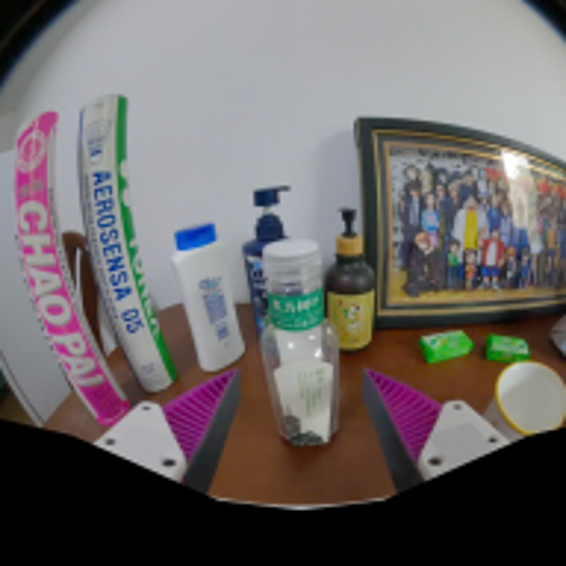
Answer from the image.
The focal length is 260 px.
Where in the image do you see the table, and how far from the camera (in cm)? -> [405, 369], 31 cm
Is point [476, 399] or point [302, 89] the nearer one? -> Point [476, 399]
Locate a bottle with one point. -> [207, 293]
